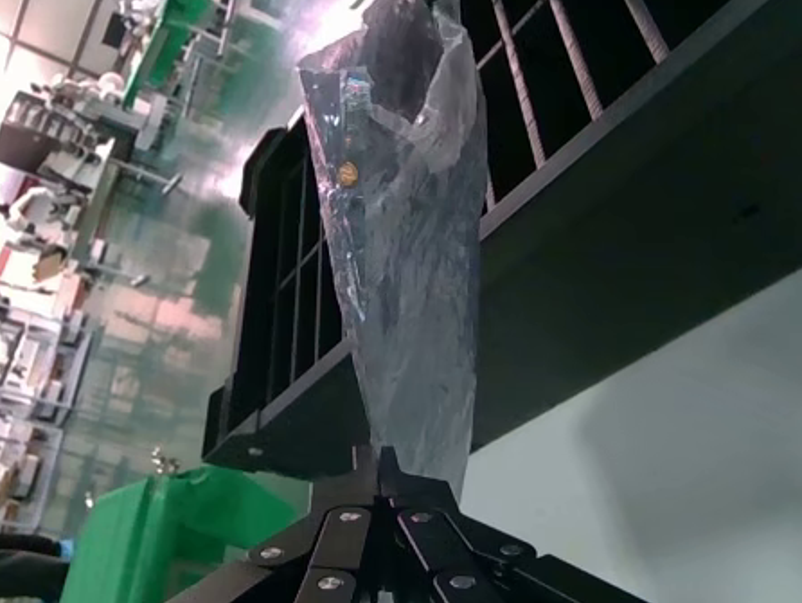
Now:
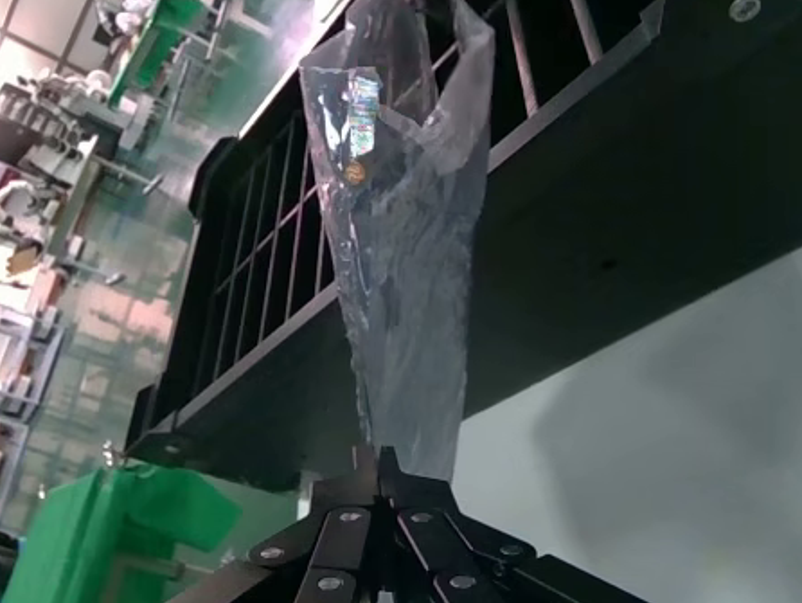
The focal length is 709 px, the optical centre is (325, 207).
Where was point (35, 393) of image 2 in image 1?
[66, 397]
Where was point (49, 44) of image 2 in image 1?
[59, 49]
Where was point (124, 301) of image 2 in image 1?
[151, 302]
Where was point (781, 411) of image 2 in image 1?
out of view
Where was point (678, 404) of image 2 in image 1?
out of view
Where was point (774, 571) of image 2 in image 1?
out of view
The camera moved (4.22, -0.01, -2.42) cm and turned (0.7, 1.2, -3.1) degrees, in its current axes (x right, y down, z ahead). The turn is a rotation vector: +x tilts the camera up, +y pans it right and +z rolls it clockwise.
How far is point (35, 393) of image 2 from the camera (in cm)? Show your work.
Same point in image 1: (66, 397)
Lens distortion: small
With the camera's turn undone = (66, 397) rotated by (-0.7, -1.2, 3.1) degrees = (38, 393)
Shift in x = 38 - 35 = 3 px, too small to triangulate
Depth by eye ≈ 691.3 cm
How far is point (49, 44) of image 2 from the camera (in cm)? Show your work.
Same point in image 1: (59, 49)
Lens distortion: small
With the camera's turn undone = (59, 49) rotated by (-0.7, -1.2, 3.1) degrees = (51, 42)
Shift in x = 51 - 49 = 2 px, too small to triangulate
Depth by eye ≈ 774.6 cm
